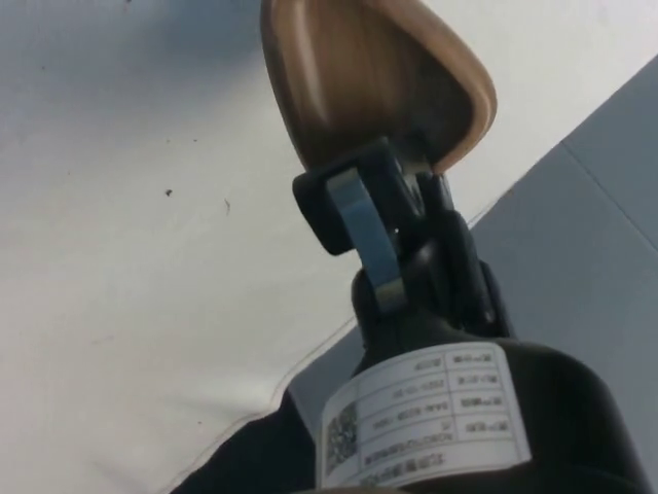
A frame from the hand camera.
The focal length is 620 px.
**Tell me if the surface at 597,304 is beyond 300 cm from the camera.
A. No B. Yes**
A. No

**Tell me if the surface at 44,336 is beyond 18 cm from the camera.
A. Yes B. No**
A. Yes

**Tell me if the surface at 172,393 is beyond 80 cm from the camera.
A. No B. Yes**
A. No

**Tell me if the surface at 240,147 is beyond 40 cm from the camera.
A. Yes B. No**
B. No

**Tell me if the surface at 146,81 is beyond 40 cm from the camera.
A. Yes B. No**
B. No

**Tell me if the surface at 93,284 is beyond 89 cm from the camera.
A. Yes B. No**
B. No

